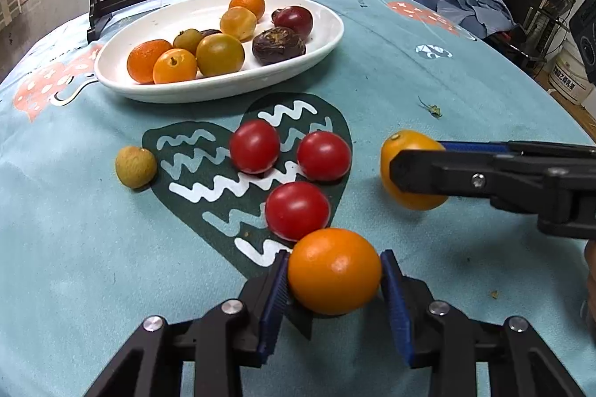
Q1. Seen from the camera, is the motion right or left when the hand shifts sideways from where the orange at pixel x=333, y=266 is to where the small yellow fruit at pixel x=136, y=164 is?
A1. Left

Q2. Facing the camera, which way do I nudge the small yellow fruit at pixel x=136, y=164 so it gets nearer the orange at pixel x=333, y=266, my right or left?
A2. Left

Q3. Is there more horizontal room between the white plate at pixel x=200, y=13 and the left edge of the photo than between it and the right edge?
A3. No

